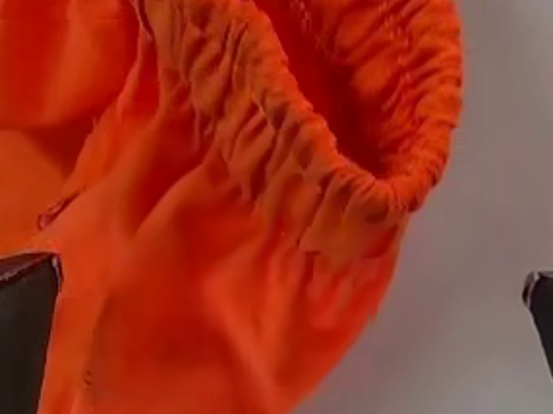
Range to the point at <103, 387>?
Somewhere near 0.136 m.
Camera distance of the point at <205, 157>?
The depth is 0.122 m.
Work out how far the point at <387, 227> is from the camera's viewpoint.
0.109 m or so.
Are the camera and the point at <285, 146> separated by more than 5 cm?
Yes
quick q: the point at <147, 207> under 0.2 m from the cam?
Yes
